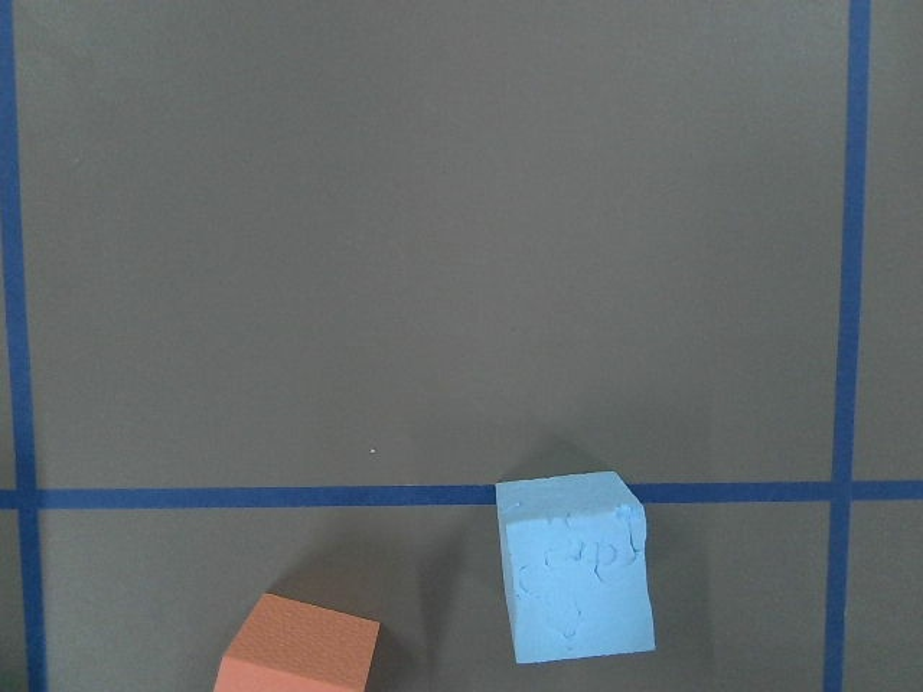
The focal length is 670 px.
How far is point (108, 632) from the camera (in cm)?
33.1
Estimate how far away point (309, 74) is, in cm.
31.1
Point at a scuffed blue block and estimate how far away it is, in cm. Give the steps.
Location: (571, 529)
Edge pixels: (567, 477), (585, 656)
Size in pixels = √((585 − 567)² + (656 − 477)²) = 180 px
Real size ≈ 7.8 cm
Depth = focal length × real size / size in pixels = 670 × 7.8 / 180 = 29.0 cm
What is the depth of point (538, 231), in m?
0.318
